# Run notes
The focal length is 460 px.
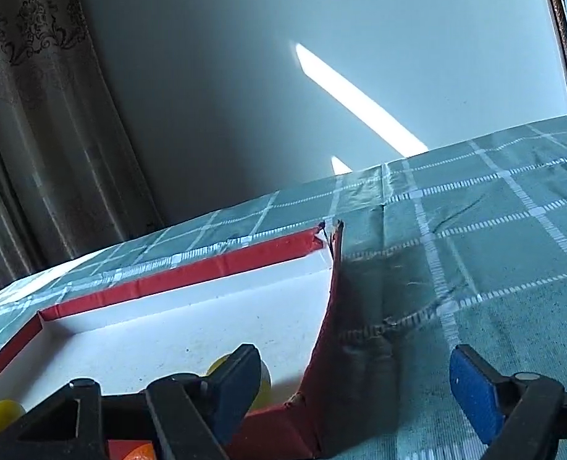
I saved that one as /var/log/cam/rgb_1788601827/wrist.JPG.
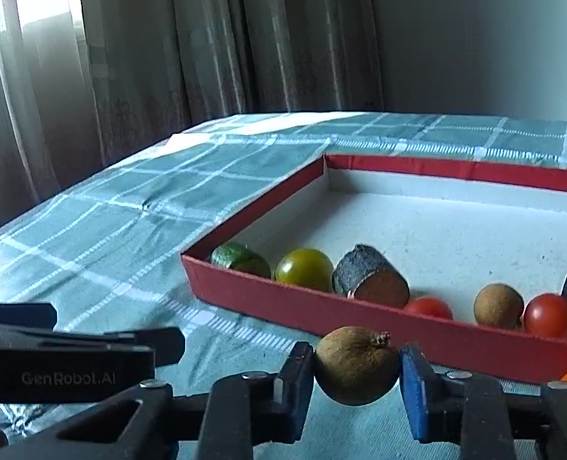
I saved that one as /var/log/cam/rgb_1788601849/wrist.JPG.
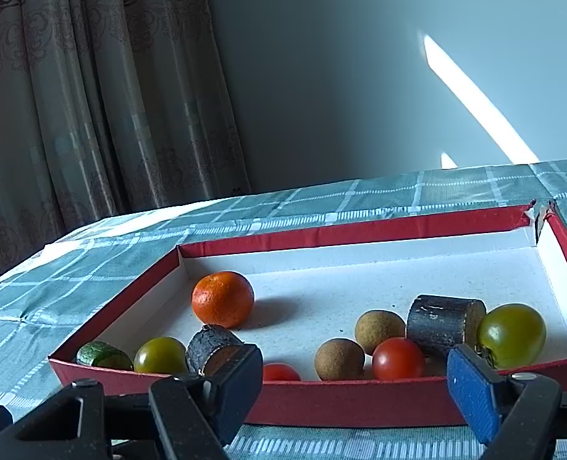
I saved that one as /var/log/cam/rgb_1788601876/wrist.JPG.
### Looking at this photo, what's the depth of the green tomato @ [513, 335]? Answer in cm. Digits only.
19.5

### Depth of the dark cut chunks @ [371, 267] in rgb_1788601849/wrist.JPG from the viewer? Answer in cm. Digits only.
23.3

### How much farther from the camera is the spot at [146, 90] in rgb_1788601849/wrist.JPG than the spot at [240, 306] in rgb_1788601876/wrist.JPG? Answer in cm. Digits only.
68.9

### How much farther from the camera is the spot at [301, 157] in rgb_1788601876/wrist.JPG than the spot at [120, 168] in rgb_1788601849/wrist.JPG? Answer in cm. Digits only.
68.4

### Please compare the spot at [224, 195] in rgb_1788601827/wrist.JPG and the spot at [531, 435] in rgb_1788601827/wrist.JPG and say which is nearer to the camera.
spot at [531, 435] in rgb_1788601827/wrist.JPG

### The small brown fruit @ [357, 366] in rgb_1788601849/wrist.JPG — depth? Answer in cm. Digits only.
11.3

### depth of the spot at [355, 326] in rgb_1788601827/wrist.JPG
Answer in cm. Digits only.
27.5

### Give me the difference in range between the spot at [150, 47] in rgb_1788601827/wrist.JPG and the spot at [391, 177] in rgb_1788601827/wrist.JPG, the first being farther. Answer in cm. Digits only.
70.2

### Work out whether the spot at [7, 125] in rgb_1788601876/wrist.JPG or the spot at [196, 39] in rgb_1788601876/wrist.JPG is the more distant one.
spot at [196, 39] in rgb_1788601876/wrist.JPG

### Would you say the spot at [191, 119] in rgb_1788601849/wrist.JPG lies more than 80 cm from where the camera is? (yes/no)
Yes.

